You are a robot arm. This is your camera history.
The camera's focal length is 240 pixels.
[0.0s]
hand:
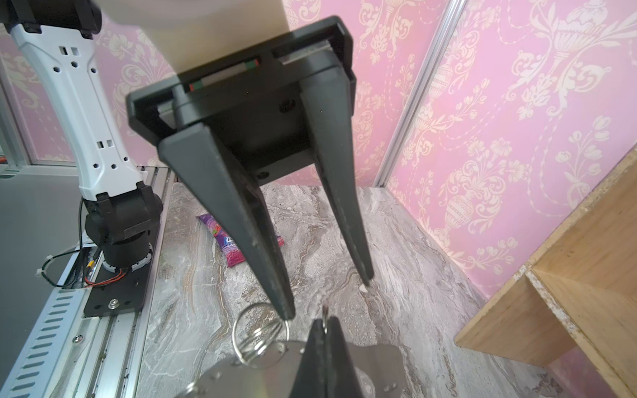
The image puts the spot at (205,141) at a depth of 94mm.
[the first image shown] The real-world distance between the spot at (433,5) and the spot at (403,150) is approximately 418mm.
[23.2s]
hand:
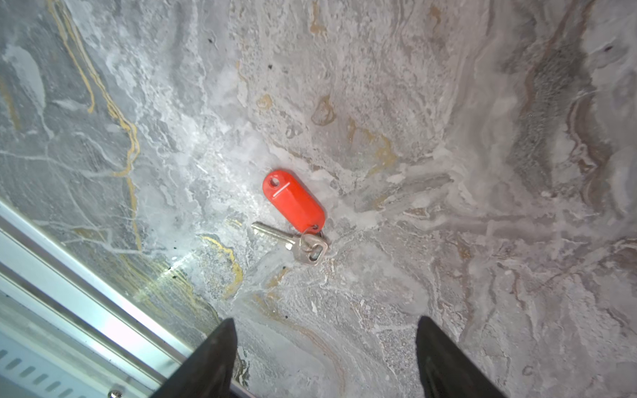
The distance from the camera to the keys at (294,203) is 156mm.
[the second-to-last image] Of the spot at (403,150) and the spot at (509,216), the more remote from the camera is the spot at (403,150).
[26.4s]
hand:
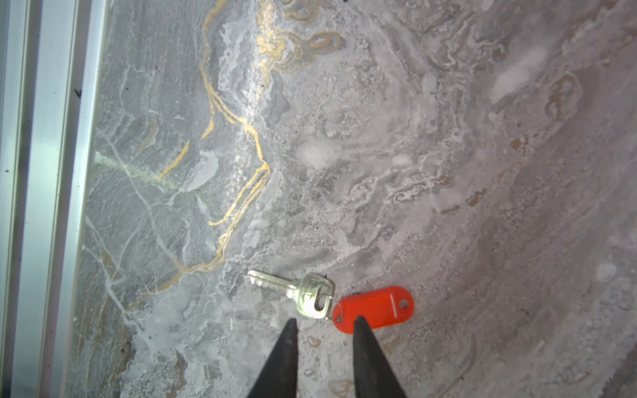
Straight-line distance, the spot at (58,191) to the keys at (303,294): 170mm.
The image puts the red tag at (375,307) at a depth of 145mm.
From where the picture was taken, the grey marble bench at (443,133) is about 129mm away.
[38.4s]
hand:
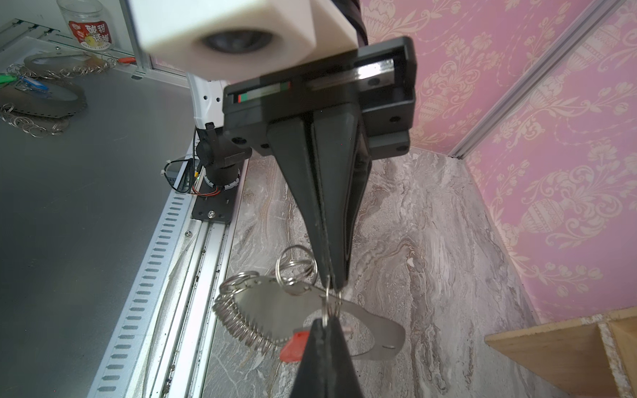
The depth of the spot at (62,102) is 502mm.
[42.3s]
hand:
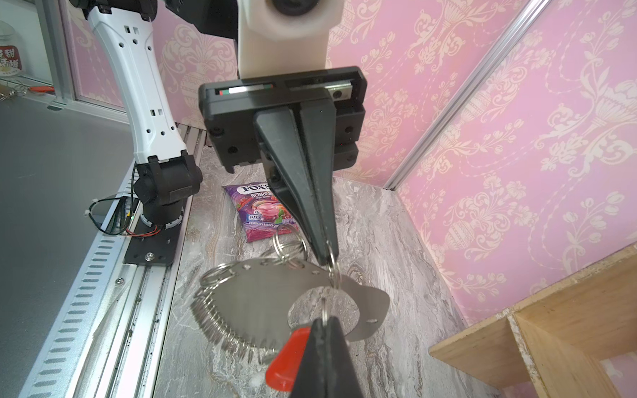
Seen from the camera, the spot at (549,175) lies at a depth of 565mm.
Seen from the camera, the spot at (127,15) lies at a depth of 336mm.
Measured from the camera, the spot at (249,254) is 518mm away.
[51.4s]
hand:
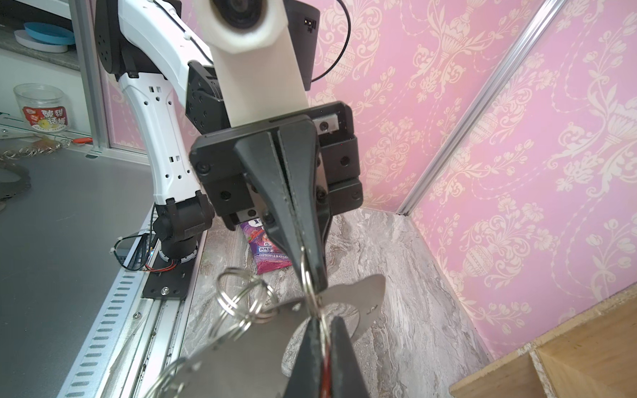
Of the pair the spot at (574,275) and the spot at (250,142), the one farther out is the spot at (574,275).
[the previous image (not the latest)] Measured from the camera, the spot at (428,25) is 629mm away.
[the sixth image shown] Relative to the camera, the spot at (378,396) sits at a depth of 458mm.
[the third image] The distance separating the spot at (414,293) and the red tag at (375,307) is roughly 24mm.
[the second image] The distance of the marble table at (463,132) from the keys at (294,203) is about 113mm.
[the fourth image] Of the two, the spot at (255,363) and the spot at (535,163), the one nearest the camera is the spot at (255,363).
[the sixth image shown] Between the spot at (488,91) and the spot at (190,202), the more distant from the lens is the spot at (488,91).
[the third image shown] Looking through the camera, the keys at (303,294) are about 151mm away.
